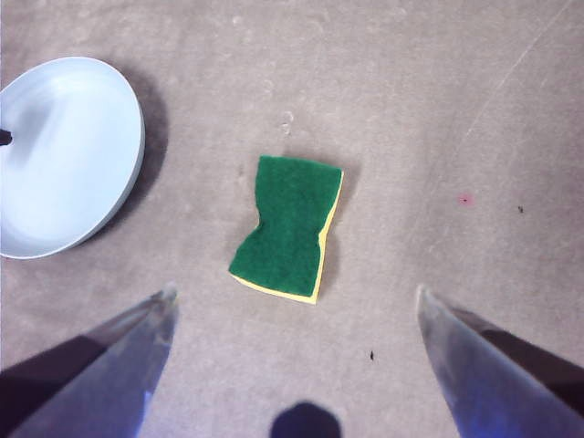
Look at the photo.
Would the plate at [71, 114] sit on the right once the photo is rotated through 180 degrees? yes
Nudging the plate at [71, 114] so it sits nearer the image's vertical centre line means moving it which way, right or left? right
